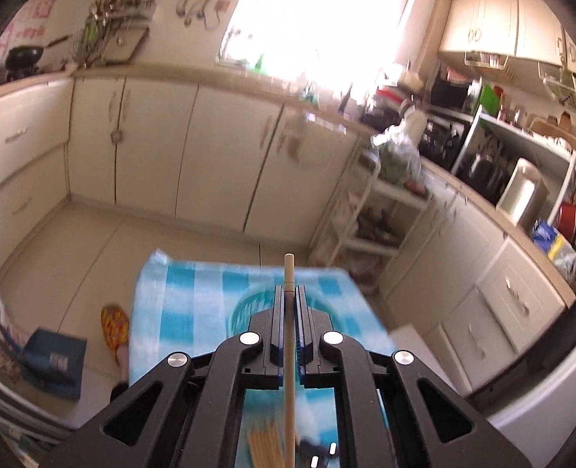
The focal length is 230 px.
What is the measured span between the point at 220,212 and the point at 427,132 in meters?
1.322

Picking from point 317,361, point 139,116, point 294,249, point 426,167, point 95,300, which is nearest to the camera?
point 317,361

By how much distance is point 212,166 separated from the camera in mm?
967

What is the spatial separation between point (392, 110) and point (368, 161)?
1.721 ft

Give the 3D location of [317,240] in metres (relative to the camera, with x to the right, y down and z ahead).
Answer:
(0.156, 0.034, 1.214)

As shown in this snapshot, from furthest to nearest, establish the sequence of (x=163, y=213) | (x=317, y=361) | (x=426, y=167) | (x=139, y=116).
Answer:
1. (x=163, y=213)
2. (x=426, y=167)
3. (x=139, y=116)
4. (x=317, y=361)

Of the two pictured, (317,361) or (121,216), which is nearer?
(317,361)

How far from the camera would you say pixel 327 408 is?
28.7 centimetres

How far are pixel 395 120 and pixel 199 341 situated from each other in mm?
1414

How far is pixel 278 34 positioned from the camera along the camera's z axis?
3.528 ft

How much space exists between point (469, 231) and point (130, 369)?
1.068 metres

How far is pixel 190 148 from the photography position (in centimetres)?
90.3

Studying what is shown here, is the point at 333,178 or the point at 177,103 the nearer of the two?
the point at 177,103

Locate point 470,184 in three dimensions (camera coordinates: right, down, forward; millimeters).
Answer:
(926, -252, 884)

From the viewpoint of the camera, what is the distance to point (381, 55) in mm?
1202

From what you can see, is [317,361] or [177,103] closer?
[317,361]

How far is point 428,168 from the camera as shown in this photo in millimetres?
962

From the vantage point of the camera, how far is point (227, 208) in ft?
3.611

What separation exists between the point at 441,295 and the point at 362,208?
56.1 centimetres

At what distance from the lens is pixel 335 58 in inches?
47.57

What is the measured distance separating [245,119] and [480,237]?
104.6cm

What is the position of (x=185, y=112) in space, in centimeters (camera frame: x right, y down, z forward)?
(-42.6, -50.9, 80.8)

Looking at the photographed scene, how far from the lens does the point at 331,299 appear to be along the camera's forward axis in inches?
19.67
